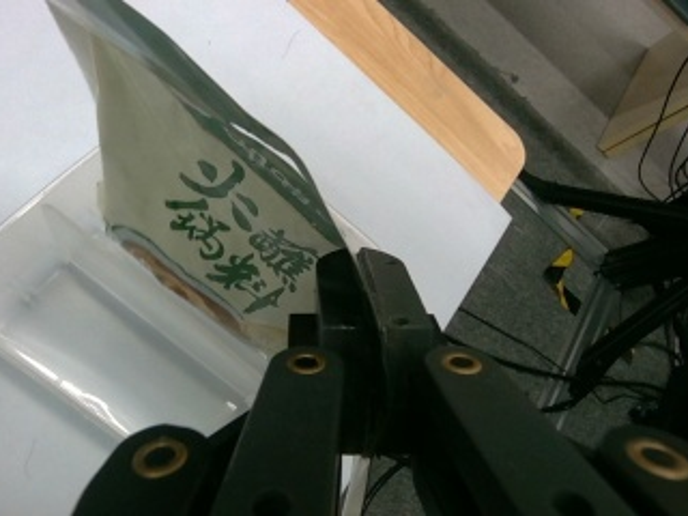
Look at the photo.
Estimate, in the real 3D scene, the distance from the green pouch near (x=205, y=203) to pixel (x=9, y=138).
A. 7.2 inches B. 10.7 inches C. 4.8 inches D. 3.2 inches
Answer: A
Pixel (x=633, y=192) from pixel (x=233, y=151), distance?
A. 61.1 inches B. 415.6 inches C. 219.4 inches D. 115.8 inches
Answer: A
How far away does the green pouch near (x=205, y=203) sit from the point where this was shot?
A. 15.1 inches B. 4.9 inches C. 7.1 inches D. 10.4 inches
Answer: B
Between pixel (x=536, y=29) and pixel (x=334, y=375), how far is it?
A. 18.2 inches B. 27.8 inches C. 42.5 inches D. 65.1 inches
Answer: D
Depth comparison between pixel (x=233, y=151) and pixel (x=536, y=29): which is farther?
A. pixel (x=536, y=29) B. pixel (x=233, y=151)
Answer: A
